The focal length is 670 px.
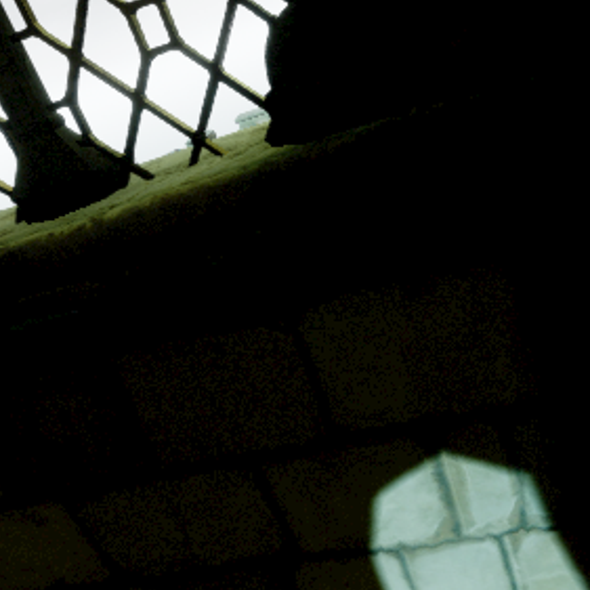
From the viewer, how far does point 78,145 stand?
2.13 m

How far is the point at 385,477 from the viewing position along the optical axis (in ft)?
6.68

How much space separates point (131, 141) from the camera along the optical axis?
2.10m

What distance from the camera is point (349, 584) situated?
2267 millimetres

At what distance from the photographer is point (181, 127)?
205 centimetres

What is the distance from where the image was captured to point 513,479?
6.36ft

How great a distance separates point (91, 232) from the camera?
1804mm

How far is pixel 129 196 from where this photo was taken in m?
1.98
